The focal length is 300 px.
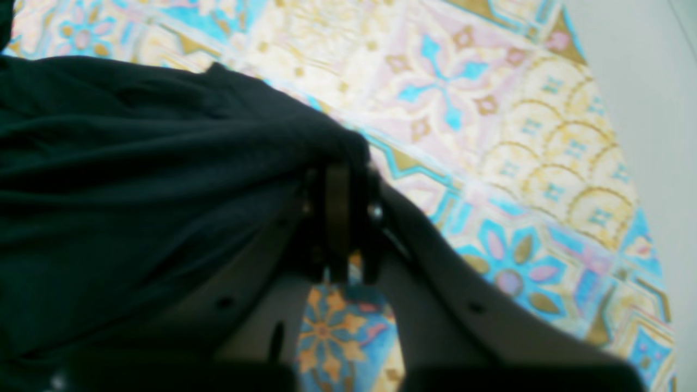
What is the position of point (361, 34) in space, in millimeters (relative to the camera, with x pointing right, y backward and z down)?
(9, -201, -110)

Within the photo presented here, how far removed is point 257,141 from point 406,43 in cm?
11.6

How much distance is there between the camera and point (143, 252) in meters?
0.19

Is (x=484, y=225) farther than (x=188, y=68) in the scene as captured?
No

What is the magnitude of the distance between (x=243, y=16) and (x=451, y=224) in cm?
20.5

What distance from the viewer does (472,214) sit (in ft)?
0.61

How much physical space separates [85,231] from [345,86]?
0.19 meters

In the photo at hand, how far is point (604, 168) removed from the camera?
0.18m

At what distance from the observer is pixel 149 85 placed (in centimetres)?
19.1

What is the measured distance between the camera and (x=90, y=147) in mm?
191

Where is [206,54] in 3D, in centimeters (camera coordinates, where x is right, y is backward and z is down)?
(-10.4, -21.7, -10.4)

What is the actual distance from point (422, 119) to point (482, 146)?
41 millimetres

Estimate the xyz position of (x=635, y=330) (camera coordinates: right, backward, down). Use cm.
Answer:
(16.6, -16.9, 7.7)

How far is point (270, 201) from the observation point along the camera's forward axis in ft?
0.58

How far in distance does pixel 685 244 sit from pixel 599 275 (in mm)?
51

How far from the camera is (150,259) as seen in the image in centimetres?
18.6

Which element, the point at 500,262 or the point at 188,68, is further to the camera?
the point at 188,68

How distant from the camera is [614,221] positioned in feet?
0.57

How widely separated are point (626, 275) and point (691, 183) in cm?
6.5

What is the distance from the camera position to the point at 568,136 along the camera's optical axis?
0.589 feet
